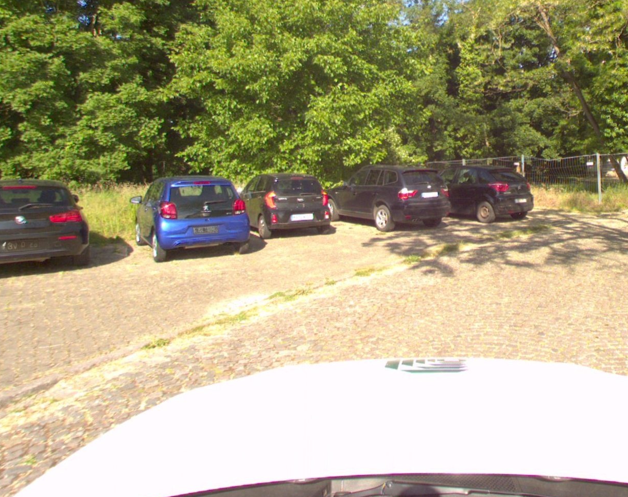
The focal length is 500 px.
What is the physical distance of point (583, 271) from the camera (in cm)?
682

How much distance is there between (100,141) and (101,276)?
1303 cm

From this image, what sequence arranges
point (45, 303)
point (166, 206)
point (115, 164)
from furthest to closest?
point (115, 164), point (166, 206), point (45, 303)

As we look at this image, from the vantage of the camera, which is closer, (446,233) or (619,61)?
(446,233)

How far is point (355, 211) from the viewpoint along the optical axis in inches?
545

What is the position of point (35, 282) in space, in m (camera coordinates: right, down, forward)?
(-3.86, 0.39, 8.38)

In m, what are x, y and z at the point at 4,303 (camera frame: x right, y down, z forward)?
(-3.59, 0.58, 7.13)

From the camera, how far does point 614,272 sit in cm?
671

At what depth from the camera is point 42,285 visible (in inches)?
320

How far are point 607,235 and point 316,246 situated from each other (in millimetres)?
6439

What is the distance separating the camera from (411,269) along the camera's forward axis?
7.93m

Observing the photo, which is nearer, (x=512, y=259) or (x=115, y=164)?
(x=512, y=259)

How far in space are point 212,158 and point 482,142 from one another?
24295mm

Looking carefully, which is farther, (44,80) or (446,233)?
(44,80)

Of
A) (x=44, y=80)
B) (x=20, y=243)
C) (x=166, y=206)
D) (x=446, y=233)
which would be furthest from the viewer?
(x=44, y=80)

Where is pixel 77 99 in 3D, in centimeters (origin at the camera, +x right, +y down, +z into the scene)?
(-970, -634, 2301)

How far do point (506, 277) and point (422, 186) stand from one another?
555cm

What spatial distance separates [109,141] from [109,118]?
0.85 m

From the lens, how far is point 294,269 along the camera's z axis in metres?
8.46

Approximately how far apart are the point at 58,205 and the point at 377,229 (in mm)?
7081

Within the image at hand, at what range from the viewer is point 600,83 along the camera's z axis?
16.7 meters

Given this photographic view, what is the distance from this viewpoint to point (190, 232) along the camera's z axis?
904 centimetres

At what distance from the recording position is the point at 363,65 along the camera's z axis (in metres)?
18.7
